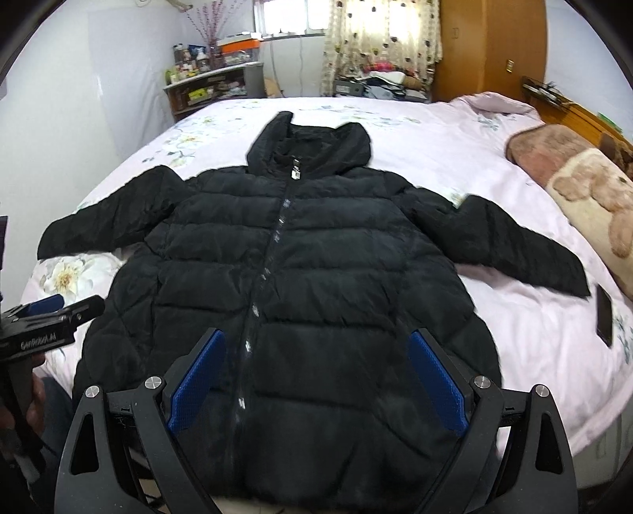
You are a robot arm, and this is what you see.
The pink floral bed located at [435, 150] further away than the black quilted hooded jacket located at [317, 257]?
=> Yes.
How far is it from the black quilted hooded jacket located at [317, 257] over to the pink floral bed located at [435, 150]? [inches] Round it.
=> 22 inches.
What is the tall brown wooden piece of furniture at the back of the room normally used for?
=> Storing clothes
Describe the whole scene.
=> A black padded jacket is spread out, zipped up, on a bed with a pale pink floral cover in a bedroom. Behind the bed are a shelf unit holding assorted items, a patterned curtain by a window and a brown wooden wardrobe. Black gripper jaws with blue pads reach in from the bottom of the view, and another gripper is visible at the left.
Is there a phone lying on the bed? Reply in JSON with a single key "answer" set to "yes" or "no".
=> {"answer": "yes"}
